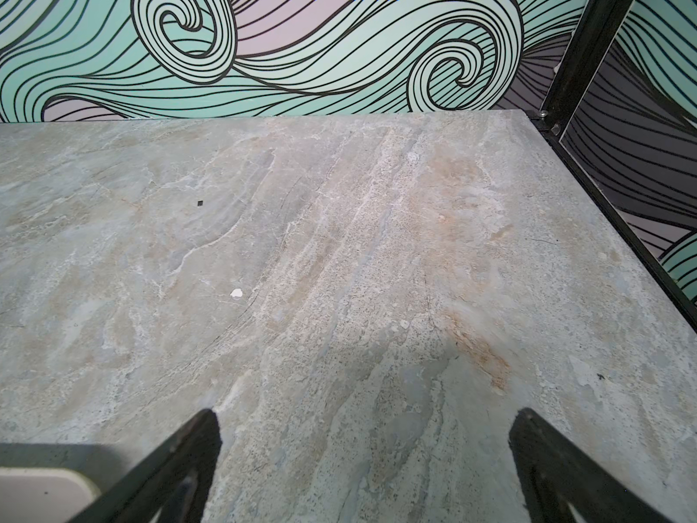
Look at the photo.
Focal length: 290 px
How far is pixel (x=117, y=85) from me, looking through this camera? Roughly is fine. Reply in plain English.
Depth: 40 centimeters.
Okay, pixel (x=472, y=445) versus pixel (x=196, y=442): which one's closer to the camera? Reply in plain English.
I'd say pixel (x=196, y=442).
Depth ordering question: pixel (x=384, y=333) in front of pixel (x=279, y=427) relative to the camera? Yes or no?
no
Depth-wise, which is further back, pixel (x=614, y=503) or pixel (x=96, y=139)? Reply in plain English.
Pixel (x=96, y=139) is more distant.
